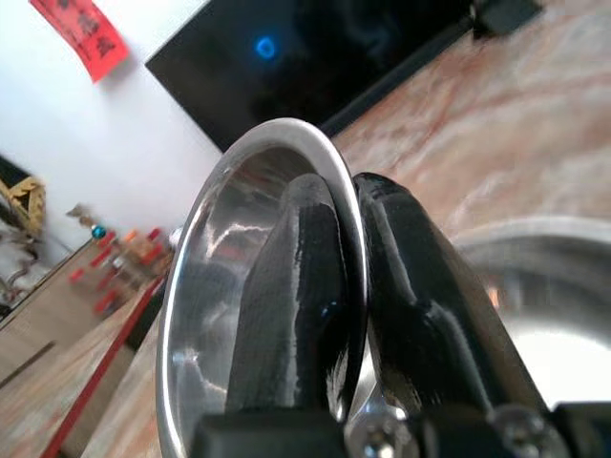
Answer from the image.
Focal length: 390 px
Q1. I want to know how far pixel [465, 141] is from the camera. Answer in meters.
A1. 0.449 meters

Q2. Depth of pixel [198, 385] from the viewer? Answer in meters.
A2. 0.160 meters

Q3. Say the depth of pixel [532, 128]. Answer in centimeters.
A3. 37.2 centimeters

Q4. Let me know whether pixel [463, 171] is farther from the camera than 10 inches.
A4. yes

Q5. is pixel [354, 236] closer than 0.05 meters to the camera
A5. no

